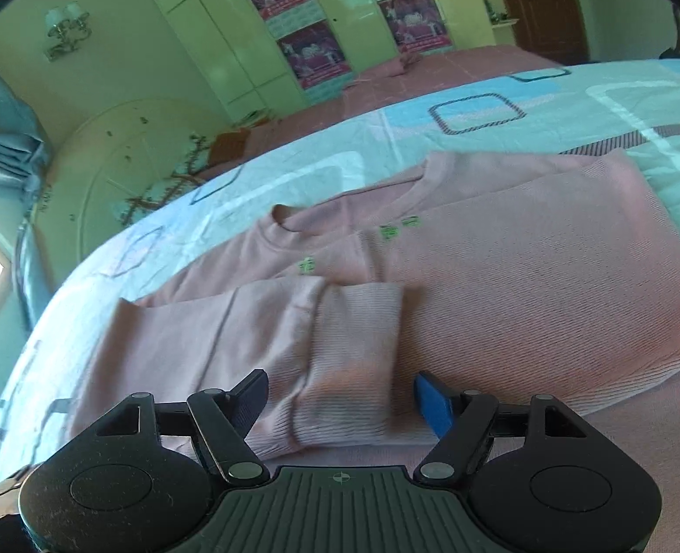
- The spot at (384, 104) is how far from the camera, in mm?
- 1166 mm
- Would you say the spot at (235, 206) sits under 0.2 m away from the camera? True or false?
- false
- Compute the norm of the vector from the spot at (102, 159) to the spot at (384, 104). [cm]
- 123.2 cm
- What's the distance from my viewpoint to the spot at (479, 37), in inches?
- 68.9 in
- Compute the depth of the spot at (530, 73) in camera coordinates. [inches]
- 15.1 in
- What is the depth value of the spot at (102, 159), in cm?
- 109.6 cm
